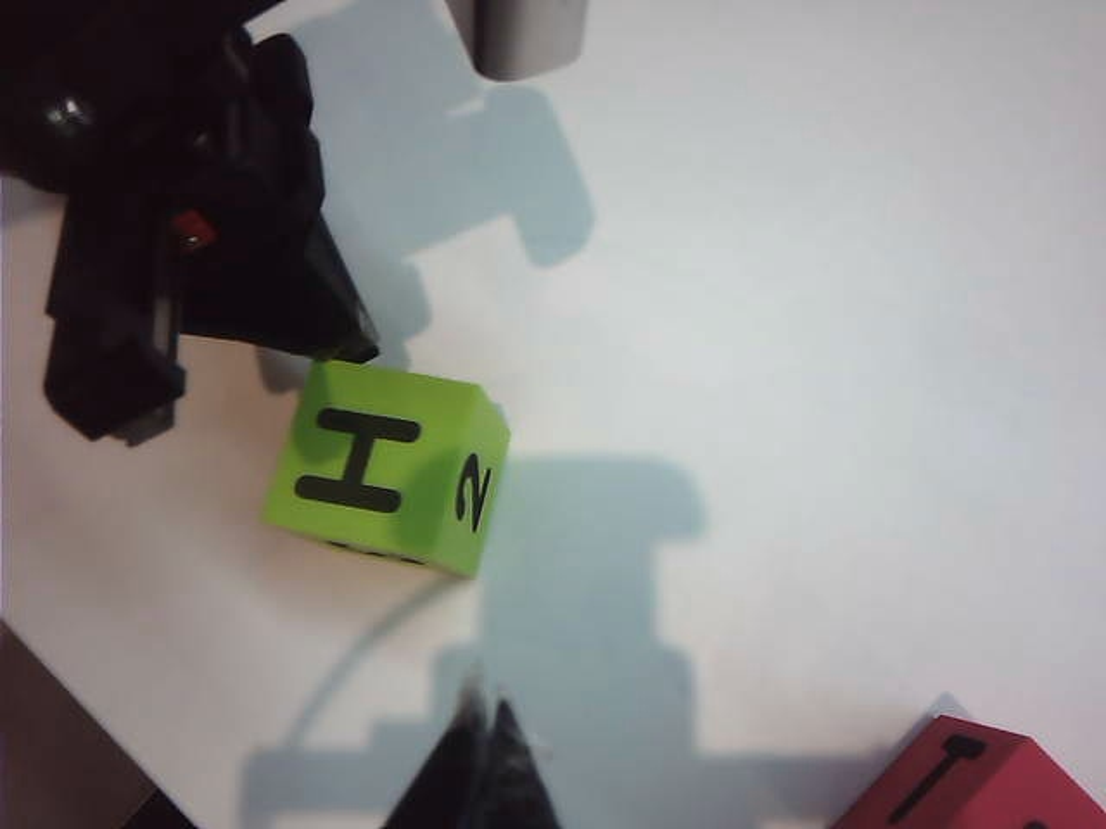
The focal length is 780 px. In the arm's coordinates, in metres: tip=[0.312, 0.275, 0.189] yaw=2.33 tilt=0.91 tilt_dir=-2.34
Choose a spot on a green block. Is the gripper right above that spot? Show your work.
Green block: at (393, 456)
Going straight down, the gripper lands at: (562, 711)
Offset right in the image ≈ -0.046 m
Offset up in the image ≈ 0.064 m
Image right, in the arm's axes = (cos(yaw), sin(yaw)) = (cos(2.33), sin(2.33)) = (-0.688, 0.725)
Image up, in the arm's axes = (-sin(yaw), cos(yaw)) = (-0.725, -0.688)
Move = offset right · image right + offset up · image up = -0.046 · (-0.688, 0.725) + 0.064 · (-0.725, -0.688) = (-0.015, -0.077) m
Target = tip + move = (0.312, 0.275) + (-0.015, -0.077) = (0.297, 0.198) m
Distance to move = √((-0.015)² + (-0.077)²) = 0.078 m
Lined up (within 0.02 m)? 0.078 ≥ 0.02, so no
